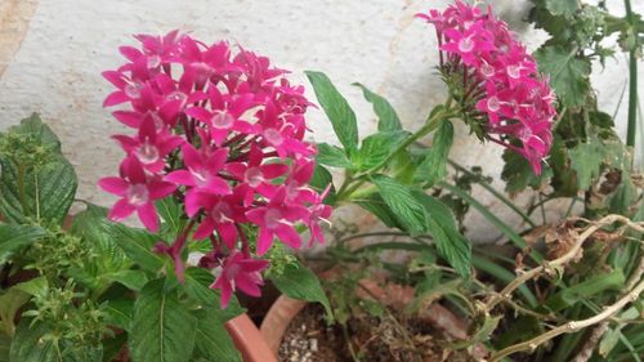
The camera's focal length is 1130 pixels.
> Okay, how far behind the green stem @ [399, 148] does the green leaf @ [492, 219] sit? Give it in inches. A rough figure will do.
5 inches
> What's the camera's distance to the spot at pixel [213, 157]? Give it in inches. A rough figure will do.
17 inches
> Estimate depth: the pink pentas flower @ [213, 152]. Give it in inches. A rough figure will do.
17 inches
